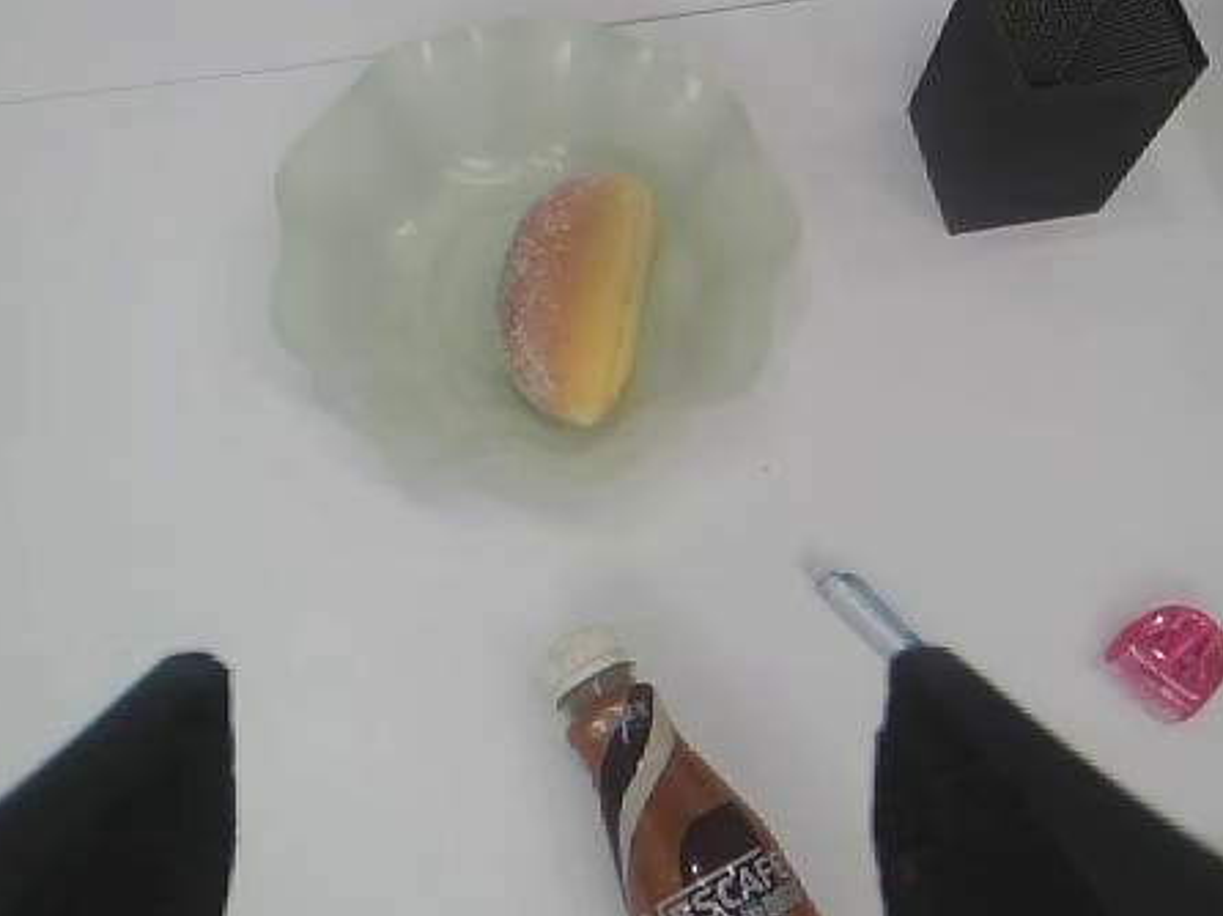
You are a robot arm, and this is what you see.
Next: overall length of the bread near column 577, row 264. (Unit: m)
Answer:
Roughly 0.103 metres.
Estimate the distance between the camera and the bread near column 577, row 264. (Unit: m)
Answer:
It's 0.542 metres away.
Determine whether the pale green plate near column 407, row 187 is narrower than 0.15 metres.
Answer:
Nope
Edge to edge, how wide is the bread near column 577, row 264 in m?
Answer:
Around 0.058 metres, I'd say.
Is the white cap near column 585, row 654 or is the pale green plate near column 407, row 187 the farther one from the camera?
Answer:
My answer is the pale green plate.
